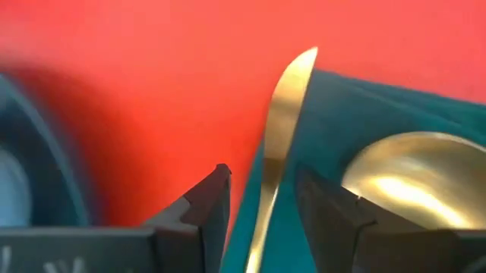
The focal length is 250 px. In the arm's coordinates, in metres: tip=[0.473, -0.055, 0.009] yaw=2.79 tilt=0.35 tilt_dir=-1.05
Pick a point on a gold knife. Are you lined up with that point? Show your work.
Gold knife: pixel (277, 136)
Spot straight below the gripper: (267, 176)
Gap right in the image ≈ 0.004 m
Gap up in the image ≈ 0.018 m
Image right, in the arm's axes = (cos(yaw), sin(yaw)) = (cos(2.79), sin(2.79)) = (-0.939, 0.344)
Image up, in the arm's axes = (-sin(yaw), cos(yaw)) = (-0.344, -0.939)
Move = gap right × image right + gap up × image up = 0.004 × (-0.939, 0.344) + 0.018 × (-0.344, -0.939) = (-0.010, -0.016) m
Goal = tip + move = (0.473, -0.055) + (-0.010, -0.016) = (0.463, -0.071) m
Length of the move = √((-0.010)² + (-0.016)²) = 0.019 m
Lined up (within 0.02 m)? 0.019 < 0.02, so yes
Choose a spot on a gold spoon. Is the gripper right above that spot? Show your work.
Gold spoon: pixel (402, 178)
Spot straight below the gripper: (267, 176)
Gap right in the image ≈ 0.055 m
Gap up in the image ≈ 0.003 m
Image right, in the arm's axes = (cos(yaw), sin(yaw)) = (cos(2.79), sin(2.79)) = (-0.939, 0.344)
Image up, in the arm's axes = (-sin(yaw), cos(yaw)) = (-0.344, -0.939)
Move = gap right × image right + gap up × image up = 0.055 × (-0.939, 0.344) + 0.003 × (-0.344, -0.939) = (-0.053, 0.016) m
Goal = tip + move = (0.473, -0.055) + (-0.053, 0.016) = (0.420, -0.039) m
Length of the move = √((-0.053)² + 0.016²) = 0.055 m
Lined up (within 0.02 m)? 0.055 ≥ 0.02, so no
